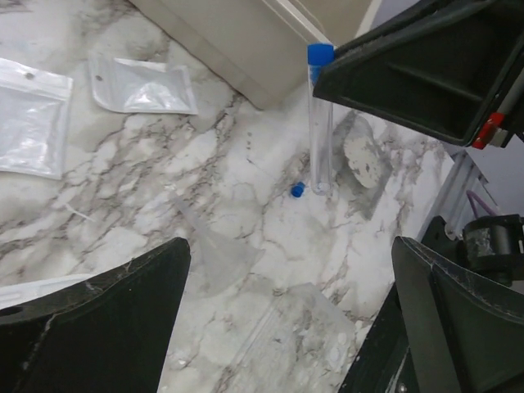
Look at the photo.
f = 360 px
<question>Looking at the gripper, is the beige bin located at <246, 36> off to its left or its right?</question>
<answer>left</answer>
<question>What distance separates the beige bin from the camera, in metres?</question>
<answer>0.349 m from the camera.</answer>
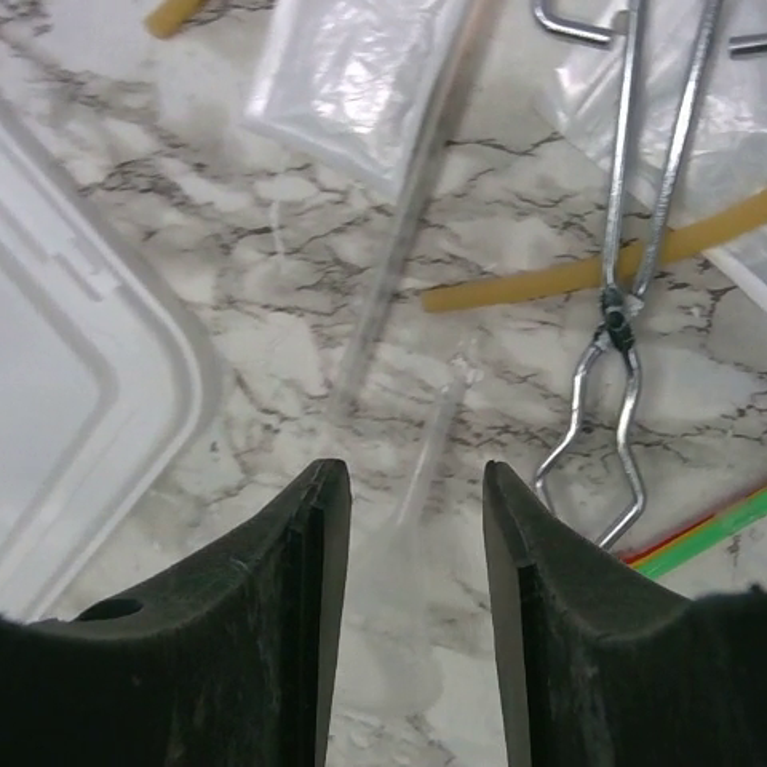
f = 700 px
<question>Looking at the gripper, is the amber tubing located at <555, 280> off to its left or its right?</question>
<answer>right</answer>
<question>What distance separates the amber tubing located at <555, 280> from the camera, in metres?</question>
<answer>0.204 m from the camera.</answer>
